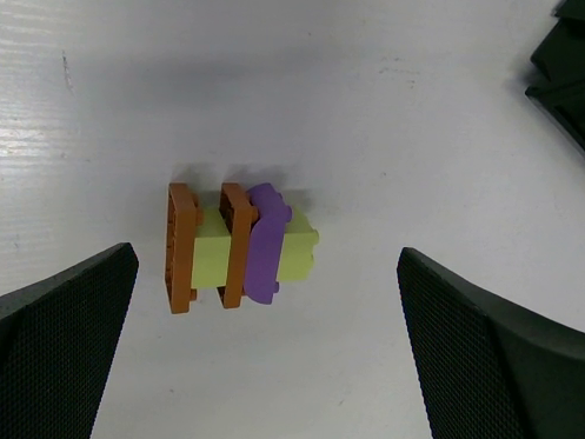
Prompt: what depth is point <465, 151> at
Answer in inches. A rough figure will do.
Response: approx. 12 inches

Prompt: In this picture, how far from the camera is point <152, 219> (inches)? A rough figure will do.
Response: approx. 10 inches

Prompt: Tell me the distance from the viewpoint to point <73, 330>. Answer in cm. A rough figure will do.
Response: approx. 11 centimeters

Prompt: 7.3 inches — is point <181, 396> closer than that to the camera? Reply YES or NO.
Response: NO

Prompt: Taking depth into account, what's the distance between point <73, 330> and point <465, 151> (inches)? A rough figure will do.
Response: approx. 11 inches

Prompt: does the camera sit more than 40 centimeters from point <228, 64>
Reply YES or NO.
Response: NO

